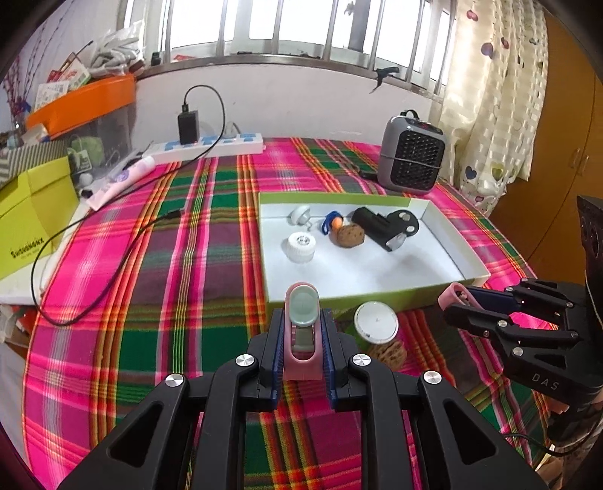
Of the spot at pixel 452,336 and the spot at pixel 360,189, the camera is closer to the spot at pixel 452,336.
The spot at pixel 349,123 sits 59.1 centimetres from the camera.
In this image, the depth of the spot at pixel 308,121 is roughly 56.5 centimetres.
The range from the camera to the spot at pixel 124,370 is 12.6 centimetres.
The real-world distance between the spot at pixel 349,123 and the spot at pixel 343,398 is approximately 69.3 centimetres.
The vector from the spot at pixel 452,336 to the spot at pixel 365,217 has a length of 16.5 centimetres.
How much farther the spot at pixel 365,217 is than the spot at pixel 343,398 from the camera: 19.8 centimetres.
